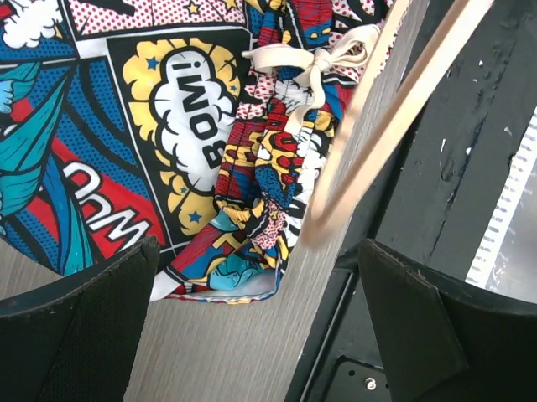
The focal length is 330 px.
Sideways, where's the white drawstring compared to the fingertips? Should be 11mm to the right.
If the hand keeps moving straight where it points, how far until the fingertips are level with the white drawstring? Roughly 164mm.
